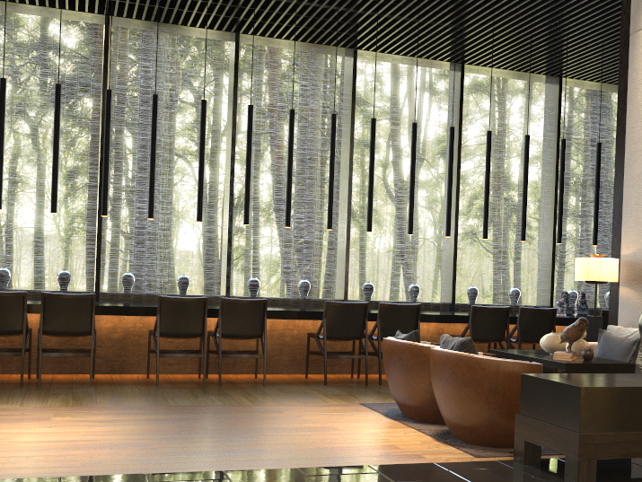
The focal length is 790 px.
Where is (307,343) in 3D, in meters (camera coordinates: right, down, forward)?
(-0.14, 1.06, 8.20)

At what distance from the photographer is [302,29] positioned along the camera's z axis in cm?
989

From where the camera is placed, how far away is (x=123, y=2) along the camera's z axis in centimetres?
926

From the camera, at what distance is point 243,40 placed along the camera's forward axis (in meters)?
9.75

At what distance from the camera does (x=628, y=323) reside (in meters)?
7.09

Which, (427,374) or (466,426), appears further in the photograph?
(427,374)

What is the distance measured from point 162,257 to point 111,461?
18.2 metres

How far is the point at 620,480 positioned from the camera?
418 cm

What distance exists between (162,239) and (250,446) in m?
17.9

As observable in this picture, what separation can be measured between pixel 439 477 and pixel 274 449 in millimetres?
1071

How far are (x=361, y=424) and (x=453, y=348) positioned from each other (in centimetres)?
101

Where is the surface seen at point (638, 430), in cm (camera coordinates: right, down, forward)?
(169, 101, 415)

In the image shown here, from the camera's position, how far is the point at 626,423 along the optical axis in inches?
162

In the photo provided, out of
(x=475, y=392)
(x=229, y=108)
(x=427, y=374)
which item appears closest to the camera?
(x=475, y=392)

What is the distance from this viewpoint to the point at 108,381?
7.37m

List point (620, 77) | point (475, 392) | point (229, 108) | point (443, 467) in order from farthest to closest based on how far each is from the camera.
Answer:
point (229, 108), point (620, 77), point (475, 392), point (443, 467)

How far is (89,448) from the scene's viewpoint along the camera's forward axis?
14.9 ft

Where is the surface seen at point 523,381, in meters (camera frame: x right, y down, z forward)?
(1.18, 0.82, 4.56)

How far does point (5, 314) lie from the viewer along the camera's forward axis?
6.95 m

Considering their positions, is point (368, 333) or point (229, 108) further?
point (229, 108)

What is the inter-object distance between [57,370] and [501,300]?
19382 millimetres

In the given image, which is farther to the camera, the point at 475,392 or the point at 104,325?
the point at 104,325

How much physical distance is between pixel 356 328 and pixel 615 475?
12.7ft
